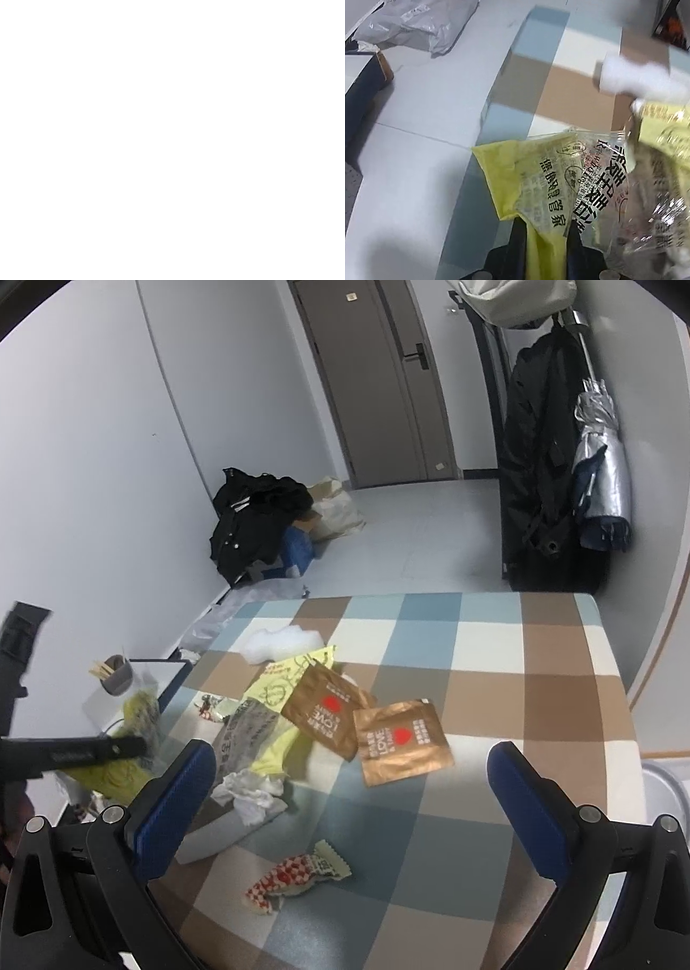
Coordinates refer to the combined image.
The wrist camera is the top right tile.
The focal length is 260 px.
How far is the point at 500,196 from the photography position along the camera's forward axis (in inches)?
4.63

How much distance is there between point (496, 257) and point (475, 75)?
748 mm

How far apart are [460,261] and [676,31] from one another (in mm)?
1155

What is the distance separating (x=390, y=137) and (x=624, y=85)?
637 mm

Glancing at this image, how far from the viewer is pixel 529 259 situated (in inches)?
3.59

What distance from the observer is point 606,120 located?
211 mm

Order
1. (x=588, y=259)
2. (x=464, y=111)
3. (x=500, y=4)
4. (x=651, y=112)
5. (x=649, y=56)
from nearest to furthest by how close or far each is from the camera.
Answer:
(x=588, y=259) → (x=651, y=112) → (x=649, y=56) → (x=464, y=111) → (x=500, y=4)

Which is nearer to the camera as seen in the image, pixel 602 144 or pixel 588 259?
pixel 588 259

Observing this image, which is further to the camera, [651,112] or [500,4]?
[500,4]

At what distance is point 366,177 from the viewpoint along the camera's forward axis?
607 mm

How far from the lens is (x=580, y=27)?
0.27 m

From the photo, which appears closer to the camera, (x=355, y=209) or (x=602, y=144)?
(x=602, y=144)

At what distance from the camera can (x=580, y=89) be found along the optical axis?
0.23 m

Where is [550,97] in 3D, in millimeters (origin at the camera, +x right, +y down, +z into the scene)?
(27, -37, 218)

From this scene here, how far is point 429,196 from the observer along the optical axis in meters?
0.60

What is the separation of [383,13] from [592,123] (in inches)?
34.03

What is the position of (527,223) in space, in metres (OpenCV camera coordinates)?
(0.004, 0.034, 0.103)

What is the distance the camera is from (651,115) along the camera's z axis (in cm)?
20.0

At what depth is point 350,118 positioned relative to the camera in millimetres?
509

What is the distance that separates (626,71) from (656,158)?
84 millimetres

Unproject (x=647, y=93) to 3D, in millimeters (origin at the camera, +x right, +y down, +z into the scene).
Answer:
(115, -44, 212)

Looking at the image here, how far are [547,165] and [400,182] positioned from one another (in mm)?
592

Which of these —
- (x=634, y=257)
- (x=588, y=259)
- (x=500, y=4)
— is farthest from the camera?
(x=500, y=4)
